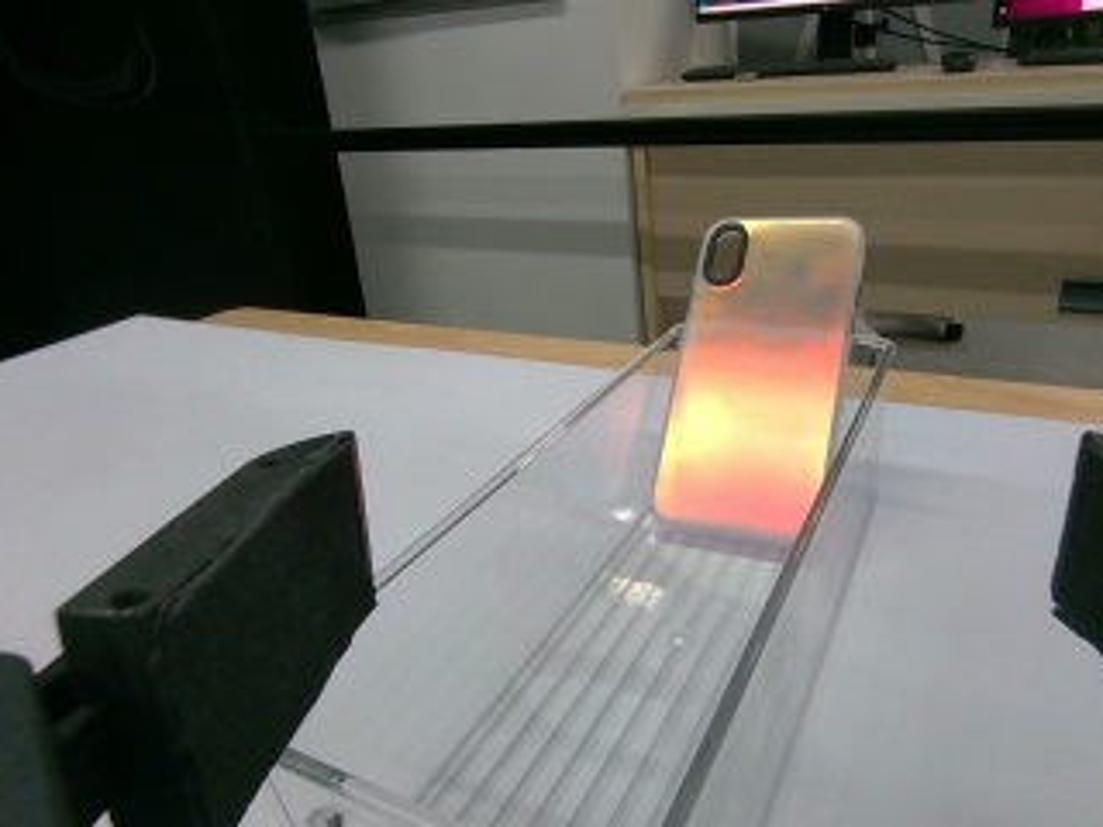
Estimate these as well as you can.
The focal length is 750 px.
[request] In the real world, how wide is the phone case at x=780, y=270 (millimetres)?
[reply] 68 millimetres
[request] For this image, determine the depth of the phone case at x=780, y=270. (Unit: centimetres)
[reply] 32.9 centimetres
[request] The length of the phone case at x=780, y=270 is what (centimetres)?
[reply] 13.8 centimetres
